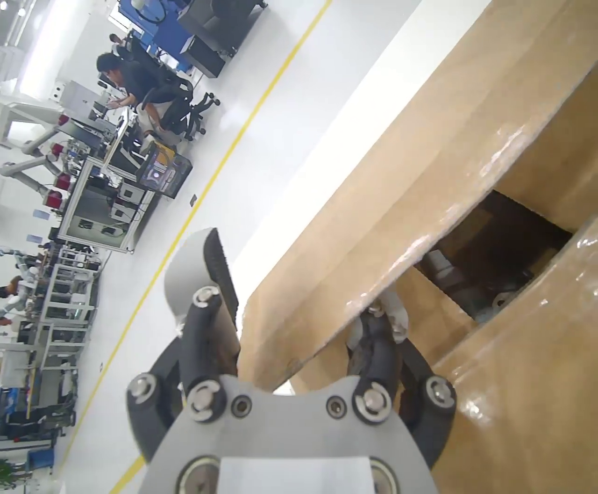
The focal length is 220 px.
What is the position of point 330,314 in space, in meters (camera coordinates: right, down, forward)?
(0.017, 0.028, 0.097)

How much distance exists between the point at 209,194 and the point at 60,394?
4.67 meters

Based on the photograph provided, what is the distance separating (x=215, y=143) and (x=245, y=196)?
104.8 centimetres

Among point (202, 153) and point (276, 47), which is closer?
point (276, 47)

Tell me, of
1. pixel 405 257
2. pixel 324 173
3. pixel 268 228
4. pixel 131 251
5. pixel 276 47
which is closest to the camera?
pixel 405 257

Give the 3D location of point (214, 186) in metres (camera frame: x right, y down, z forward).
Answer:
(-0.707, -0.585, 2.055)

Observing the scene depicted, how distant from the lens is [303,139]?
1.44m

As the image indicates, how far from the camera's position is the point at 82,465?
2610 millimetres

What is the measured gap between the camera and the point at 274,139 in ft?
5.42

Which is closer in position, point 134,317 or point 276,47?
point 276,47

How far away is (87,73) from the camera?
3.90 meters

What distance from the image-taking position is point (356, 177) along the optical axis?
0.505 ft

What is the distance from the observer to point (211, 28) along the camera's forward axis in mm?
2453

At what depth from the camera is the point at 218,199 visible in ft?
6.40

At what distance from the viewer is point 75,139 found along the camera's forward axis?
2.14 m

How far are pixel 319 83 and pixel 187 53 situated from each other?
7.627 feet

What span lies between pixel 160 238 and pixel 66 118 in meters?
1.87

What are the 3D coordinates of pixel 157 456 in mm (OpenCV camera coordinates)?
(-31, 48, 48)

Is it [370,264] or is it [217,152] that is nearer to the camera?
[370,264]

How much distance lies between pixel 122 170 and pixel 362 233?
10.759 feet

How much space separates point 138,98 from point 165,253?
170.1 centimetres

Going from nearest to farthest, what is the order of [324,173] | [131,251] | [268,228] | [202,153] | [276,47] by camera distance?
1. [324,173]
2. [268,228]
3. [276,47]
4. [202,153]
5. [131,251]

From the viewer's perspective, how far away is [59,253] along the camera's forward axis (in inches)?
154.47
